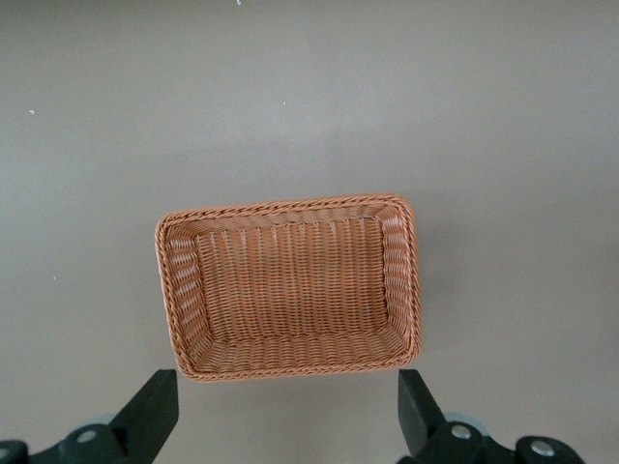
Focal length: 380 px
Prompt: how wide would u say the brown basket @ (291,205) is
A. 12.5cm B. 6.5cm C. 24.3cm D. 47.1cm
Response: C

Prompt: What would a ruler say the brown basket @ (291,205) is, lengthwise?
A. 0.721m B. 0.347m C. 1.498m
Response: B

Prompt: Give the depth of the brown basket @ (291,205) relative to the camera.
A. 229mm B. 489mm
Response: B

